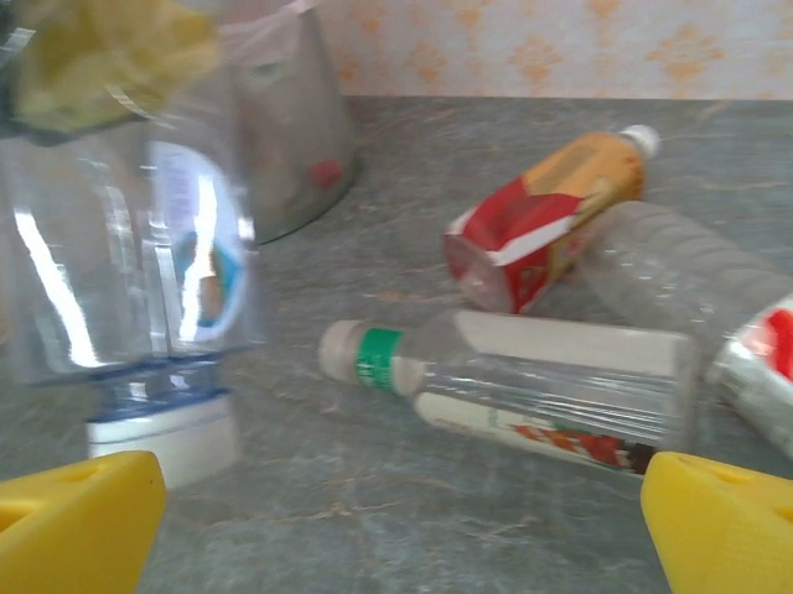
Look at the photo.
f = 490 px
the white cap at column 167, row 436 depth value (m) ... 0.12
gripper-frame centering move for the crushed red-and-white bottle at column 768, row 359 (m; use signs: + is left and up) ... (-0.16, -0.04)
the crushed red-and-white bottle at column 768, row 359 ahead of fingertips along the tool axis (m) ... 0.11
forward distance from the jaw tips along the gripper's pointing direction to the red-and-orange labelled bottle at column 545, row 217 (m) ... 0.22
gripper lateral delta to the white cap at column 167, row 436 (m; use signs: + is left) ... 0.06
